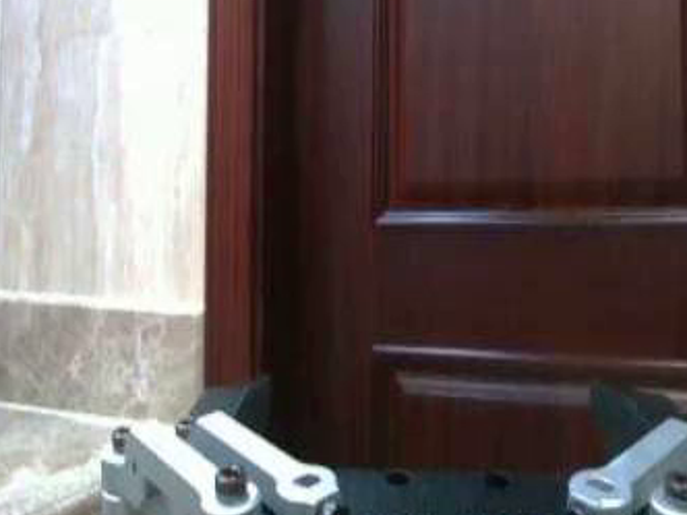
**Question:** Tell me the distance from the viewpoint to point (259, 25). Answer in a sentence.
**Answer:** Along the camera's viewing axis, point (259, 25) is 0.87 metres out.

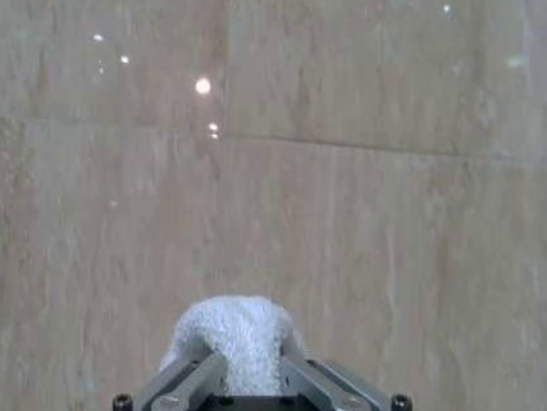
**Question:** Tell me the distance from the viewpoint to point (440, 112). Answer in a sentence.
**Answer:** Along the camera's viewing axis, point (440, 112) is 0.32 metres out.

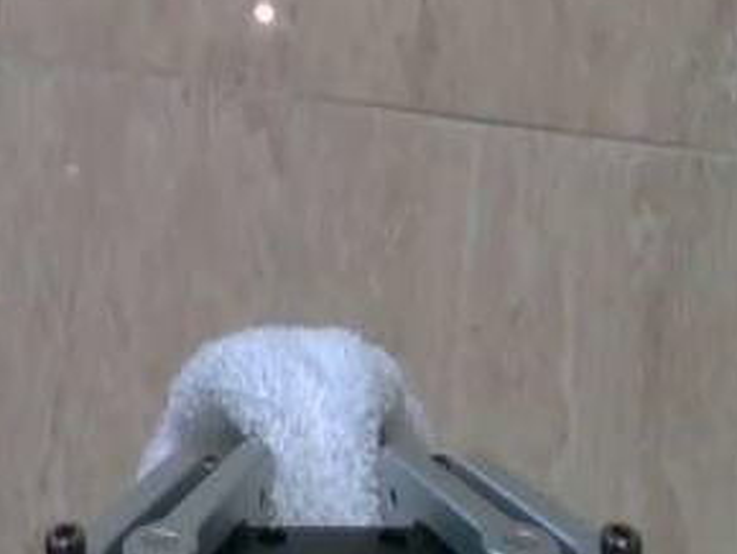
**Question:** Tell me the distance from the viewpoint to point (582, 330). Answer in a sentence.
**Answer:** Along the camera's viewing axis, point (582, 330) is 0.37 metres out.

